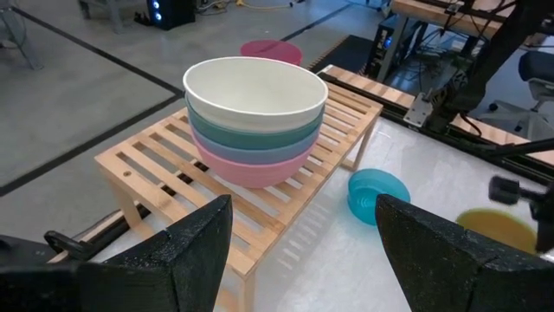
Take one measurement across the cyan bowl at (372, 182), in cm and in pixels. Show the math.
Physical size: about 10.8 cm
Opposite edges: (350, 208), (397, 177)
Apparent size = sqrt((397 - 350)^2 + (208 - 177)^2) = 56 px
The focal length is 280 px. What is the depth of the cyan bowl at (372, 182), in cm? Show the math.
Depth = focal length * physical size / apparent size = 280 * 10.8 / 56 = 54.0 cm
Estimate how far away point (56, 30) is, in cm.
303.3
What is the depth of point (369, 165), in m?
0.661
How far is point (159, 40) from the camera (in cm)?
310.6
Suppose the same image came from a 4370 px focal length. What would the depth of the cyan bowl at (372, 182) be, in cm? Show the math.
Depth = focal length * physical size / apparent size = 4370 * 10.8 / 56 = 842.8 cm
